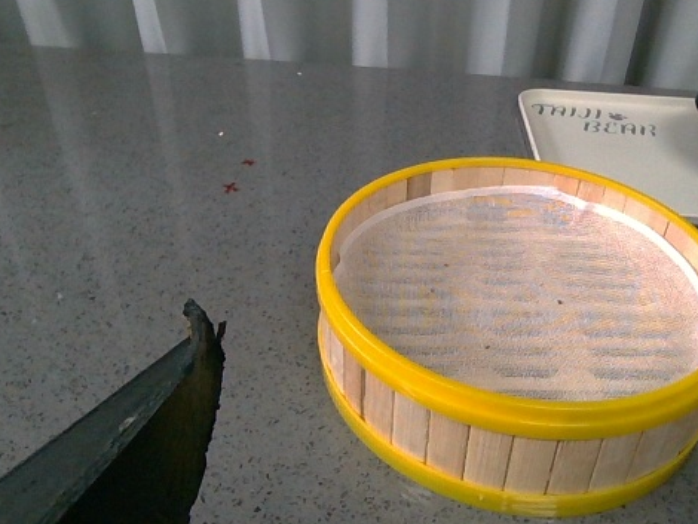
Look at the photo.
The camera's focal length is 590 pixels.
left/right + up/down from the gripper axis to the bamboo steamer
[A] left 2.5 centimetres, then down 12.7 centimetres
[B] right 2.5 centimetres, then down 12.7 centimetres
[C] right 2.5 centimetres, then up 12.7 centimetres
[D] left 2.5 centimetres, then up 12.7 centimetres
B
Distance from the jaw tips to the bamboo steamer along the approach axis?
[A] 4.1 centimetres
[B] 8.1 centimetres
B
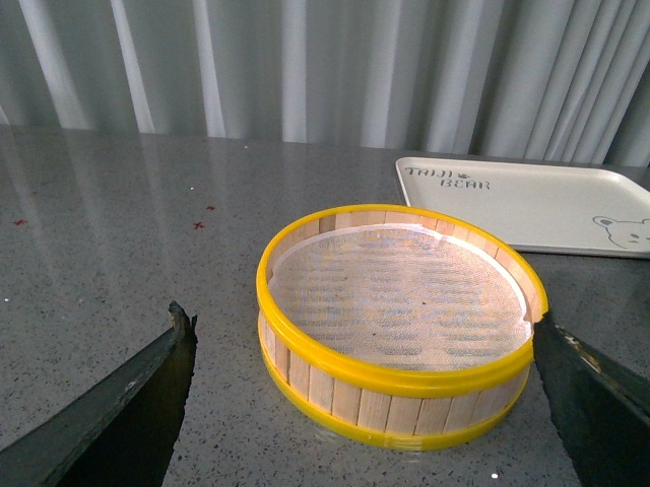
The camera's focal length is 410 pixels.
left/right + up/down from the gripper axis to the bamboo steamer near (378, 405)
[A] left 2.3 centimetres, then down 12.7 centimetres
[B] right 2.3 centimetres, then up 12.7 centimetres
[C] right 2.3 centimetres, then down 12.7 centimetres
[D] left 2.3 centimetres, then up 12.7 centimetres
C
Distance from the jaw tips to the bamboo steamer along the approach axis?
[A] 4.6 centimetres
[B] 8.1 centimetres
B
